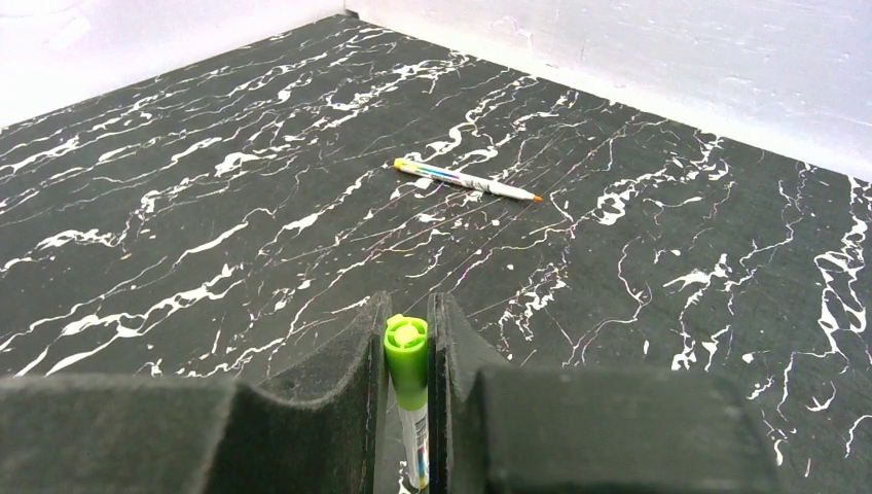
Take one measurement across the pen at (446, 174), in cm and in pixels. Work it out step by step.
Actual size ≈ 13.4 cm
Edge pixels: (394, 162), (540, 198)
Apparent size = √((540 - 394)² + (198 - 162)²) = 150 px
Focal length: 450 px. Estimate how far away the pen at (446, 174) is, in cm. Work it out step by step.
Distance = focal length · actual size / apparent size = 450 · 13.4 / 150 = 40.2 cm
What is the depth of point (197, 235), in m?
0.352
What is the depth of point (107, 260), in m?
0.333
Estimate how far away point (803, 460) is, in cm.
22.3
